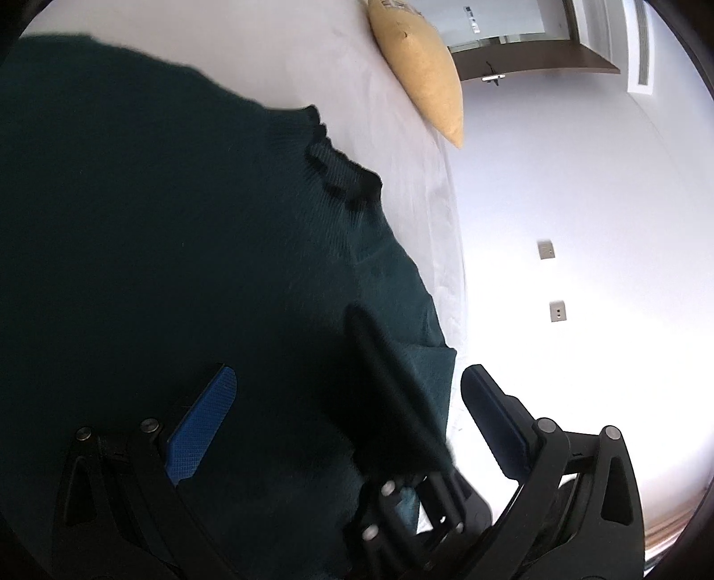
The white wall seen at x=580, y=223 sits 4.5 ft from the camera.
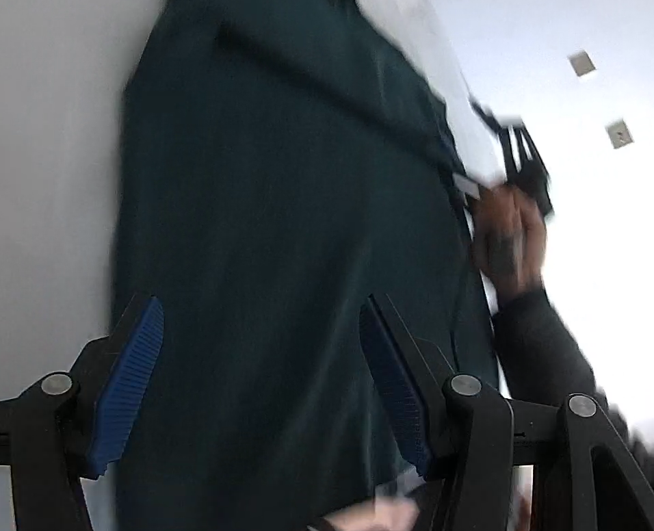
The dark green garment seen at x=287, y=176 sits 1.0 ft from the camera.
